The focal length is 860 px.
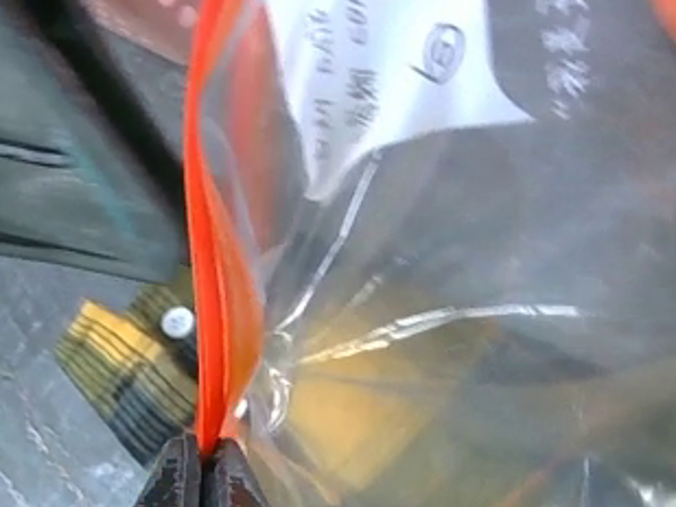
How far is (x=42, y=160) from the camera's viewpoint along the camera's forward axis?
7.39 inches

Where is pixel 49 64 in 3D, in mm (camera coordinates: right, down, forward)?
(-62, -41, 182)

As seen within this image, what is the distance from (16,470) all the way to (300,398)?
6.30 inches

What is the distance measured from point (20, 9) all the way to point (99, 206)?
0.151 ft

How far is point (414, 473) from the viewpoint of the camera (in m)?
0.252

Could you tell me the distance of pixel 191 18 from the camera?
0.351 metres

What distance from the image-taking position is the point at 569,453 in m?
0.251

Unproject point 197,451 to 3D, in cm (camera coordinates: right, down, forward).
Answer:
(-2.2, 3.1, 13.1)

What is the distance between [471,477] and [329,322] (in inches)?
2.42

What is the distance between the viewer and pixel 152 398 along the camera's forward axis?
293 millimetres

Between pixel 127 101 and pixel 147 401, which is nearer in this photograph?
pixel 127 101

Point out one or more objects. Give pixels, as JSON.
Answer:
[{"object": "white label", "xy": [434, 22]}]

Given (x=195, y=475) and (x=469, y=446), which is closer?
(x=195, y=475)

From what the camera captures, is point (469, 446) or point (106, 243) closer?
point (106, 243)

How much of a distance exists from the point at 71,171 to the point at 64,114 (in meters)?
0.013

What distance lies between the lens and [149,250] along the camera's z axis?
190 mm

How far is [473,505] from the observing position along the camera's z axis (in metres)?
0.249

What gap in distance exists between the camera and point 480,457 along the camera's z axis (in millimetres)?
254
